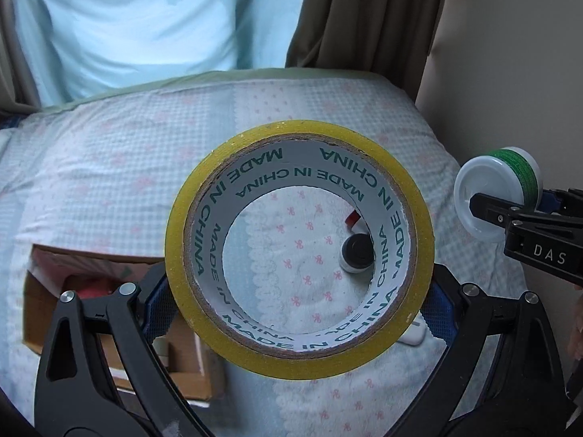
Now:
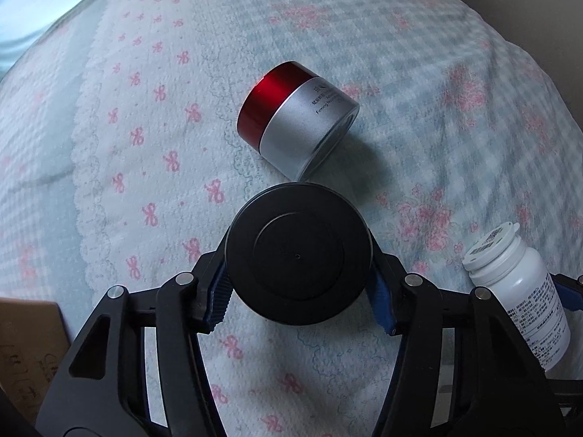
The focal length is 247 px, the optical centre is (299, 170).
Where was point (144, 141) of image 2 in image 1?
[295, 214]
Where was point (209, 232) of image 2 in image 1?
[326, 253]
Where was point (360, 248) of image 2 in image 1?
moved
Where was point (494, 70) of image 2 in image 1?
[445, 204]
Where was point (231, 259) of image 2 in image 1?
[351, 253]
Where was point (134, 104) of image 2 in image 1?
[286, 195]
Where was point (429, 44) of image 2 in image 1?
hidden
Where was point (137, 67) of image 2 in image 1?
hidden
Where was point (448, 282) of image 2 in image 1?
hidden
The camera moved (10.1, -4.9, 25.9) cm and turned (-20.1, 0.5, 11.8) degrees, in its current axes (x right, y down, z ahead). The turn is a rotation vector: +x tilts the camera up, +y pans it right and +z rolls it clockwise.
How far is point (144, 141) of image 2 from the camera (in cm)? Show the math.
Match in image 1: (295, 214)
Lens distortion: too large to triangulate
Depth ≈ 15.1 cm
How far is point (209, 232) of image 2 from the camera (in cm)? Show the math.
Match in image 1: (326, 253)
Lens distortion: too large to triangulate
Depth ≈ 13.1 cm
